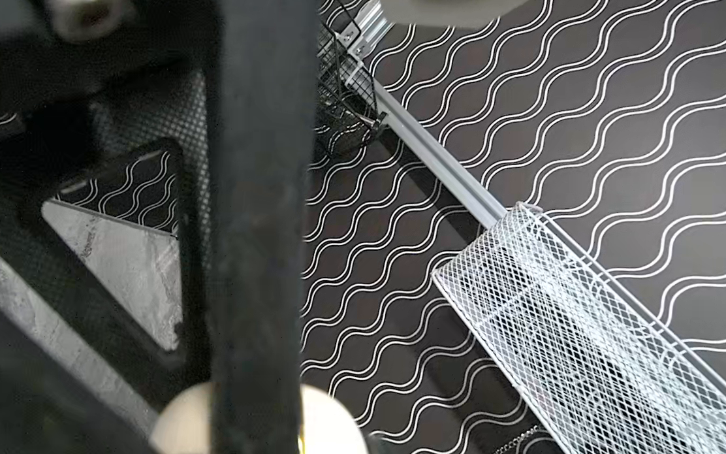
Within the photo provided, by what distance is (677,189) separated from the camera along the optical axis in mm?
548

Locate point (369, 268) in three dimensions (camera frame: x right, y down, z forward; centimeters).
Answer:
(0.2, 5.5, 65.7)

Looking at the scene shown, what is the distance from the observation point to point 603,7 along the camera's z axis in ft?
2.02

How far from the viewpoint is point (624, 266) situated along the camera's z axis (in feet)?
1.80

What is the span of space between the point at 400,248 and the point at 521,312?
0.23 m

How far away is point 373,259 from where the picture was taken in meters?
0.66

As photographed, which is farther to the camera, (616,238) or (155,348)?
(616,238)

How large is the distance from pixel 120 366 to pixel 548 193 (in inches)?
22.51

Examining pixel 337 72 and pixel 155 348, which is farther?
pixel 337 72

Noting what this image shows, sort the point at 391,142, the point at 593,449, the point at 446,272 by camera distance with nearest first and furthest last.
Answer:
the point at 593,449 < the point at 446,272 < the point at 391,142

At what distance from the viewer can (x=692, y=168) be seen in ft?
1.80

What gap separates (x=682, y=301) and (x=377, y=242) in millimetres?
320

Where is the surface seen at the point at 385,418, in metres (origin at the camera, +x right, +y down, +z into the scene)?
(0.022, 0.234, 0.602)

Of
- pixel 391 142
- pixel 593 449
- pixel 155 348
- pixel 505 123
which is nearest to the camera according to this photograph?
pixel 155 348

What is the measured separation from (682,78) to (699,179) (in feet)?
0.35

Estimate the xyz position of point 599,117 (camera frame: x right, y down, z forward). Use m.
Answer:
(0.260, -0.120, 0.590)

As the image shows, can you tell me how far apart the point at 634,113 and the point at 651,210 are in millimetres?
105

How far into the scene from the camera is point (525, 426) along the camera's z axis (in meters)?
0.55

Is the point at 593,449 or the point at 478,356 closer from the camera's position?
the point at 593,449

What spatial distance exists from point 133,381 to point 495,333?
38.7 centimetres

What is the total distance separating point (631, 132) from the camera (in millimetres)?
575

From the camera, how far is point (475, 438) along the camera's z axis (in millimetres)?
561

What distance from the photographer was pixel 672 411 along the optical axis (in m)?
0.39
